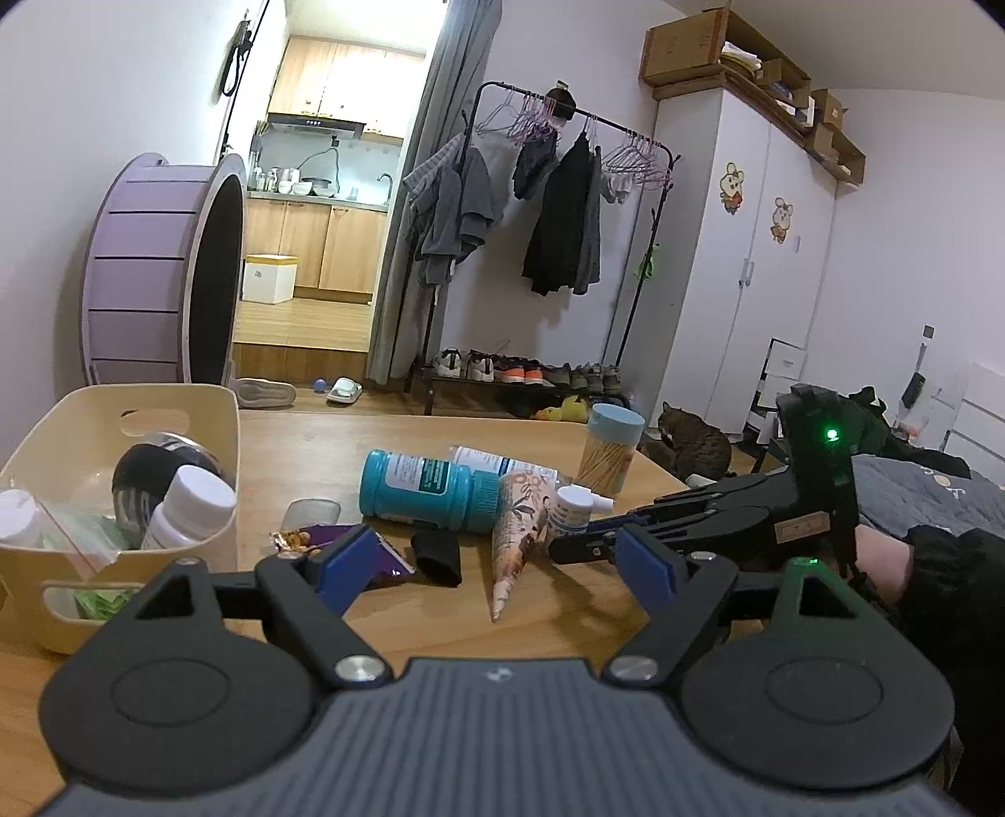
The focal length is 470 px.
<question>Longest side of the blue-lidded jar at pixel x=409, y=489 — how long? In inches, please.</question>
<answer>Roughly 3.6 in.</answer>
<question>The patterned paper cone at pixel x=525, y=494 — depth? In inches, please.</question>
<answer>Close to 12.7 in.</answer>
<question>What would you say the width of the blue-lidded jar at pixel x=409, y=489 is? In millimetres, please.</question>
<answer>Approximately 43 mm.</answer>
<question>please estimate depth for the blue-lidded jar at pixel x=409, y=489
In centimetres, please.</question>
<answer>I'd say 30.1 cm.</answer>
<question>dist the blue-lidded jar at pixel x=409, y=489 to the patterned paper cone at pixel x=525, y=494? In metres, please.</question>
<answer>Roughly 0.080 m in a straight line.</answer>
